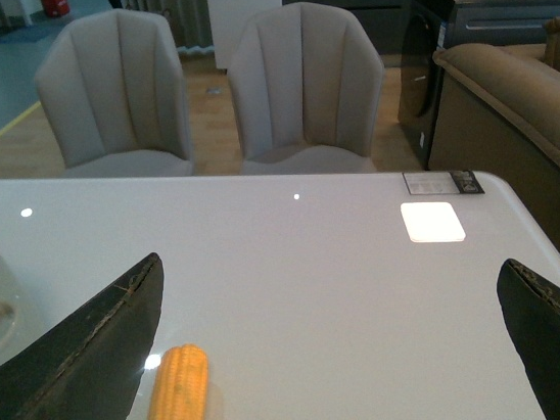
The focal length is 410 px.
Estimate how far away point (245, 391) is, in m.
0.433
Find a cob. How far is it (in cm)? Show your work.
Pixel: (179, 383)
Edges: (156, 381), (208, 384)
Size in the image = √((208 − 156)² + (384 − 381)²) = 52 px
True size ≈ 5.0 cm
Distance = focal length × true size / size in the image = 410 × 5.0 / 52 = 39.4 cm
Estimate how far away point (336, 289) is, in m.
0.567
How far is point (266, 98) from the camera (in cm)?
131.9
